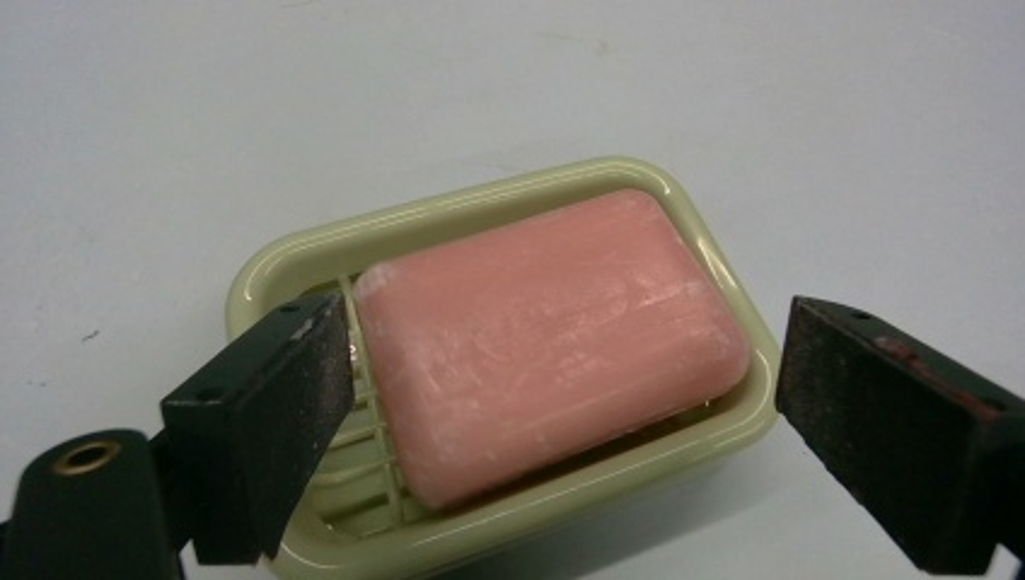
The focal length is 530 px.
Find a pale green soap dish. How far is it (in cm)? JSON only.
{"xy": [375, 513], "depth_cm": 11.8}
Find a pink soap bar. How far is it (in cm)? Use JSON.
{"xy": [552, 332], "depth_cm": 11.0}
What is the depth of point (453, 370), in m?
0.106
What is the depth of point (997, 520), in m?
0.062
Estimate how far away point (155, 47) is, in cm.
20.9
